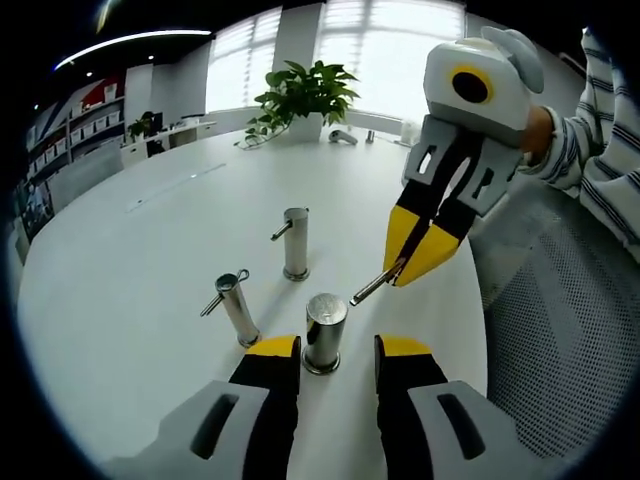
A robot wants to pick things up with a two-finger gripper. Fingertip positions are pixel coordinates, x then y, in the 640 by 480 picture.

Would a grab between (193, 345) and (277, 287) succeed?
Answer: Yes

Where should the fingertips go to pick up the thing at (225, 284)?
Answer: [[202, 302], [279, 325]]

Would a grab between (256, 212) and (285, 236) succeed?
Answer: No

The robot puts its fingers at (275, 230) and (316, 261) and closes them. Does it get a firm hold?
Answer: Yes

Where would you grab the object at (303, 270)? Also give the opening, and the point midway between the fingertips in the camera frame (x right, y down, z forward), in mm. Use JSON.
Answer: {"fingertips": [[261, 240], [332, 242]], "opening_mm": 63, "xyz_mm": [-32, -3, 184]}

